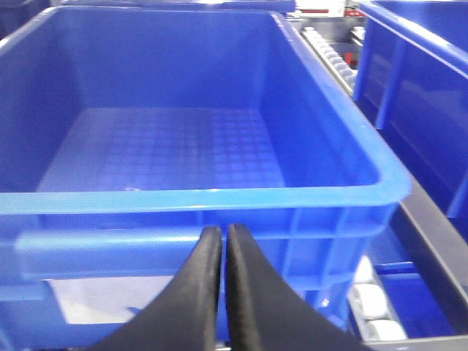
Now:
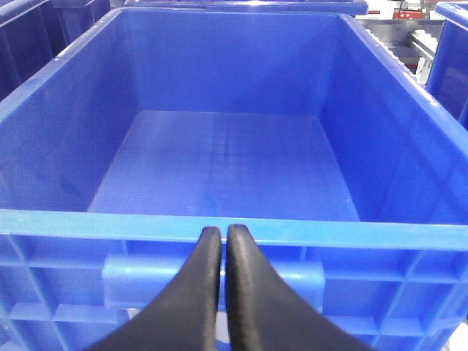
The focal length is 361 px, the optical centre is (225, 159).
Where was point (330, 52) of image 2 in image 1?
[263, 47]
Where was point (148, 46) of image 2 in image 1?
[88, 44]
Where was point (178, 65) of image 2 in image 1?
[120, 62]
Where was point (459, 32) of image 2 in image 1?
[378, 27]
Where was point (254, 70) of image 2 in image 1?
[195, 66]
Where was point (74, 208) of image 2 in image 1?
hidden
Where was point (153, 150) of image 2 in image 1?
[97, 146]
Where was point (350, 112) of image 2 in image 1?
[280, 103]
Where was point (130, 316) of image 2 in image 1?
[55, 292]
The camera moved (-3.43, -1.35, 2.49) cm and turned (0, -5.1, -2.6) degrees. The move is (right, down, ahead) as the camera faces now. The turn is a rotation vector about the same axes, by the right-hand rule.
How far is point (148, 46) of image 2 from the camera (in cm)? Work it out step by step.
In image 1: (88, 44)
Lens distortion: small
Corrected for the turn = (88, 44) rotated by (0, 5.1, 2.6) degrees = (129, 42)
Parallax in x = 129 − 148 = -19 px
Pixels from centre = 129 − 225 = -96 px
Depth = (focal length × move right − pixels from centre × move ahead) / parallax = (361 × (-3.43) − (-96) × 2.49) / (-19) = (-1238.23 − (-239.04)) / (-19) = -999.19 / (-19) = 52.6 cm
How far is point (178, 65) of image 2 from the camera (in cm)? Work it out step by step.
In image 1: (120, 62)
Lens distortion: small
Corrected for the turn = (120, 62) rotated by (0, 5.1, 2.6) degrees = (158, 60)
Parallax in x = 158 − 178 = -20 px
Pixels from centre = 158 − 225 = -67 px
Depth = (focal length × move right − pixels from centre × move ahead) / parallax = (361 × (-3.43) − (-67) × 2.49) / (-20) = (-1238.23 − (-166.83)) / (-20) = -1071.4 / (-20) = 53.6 cm
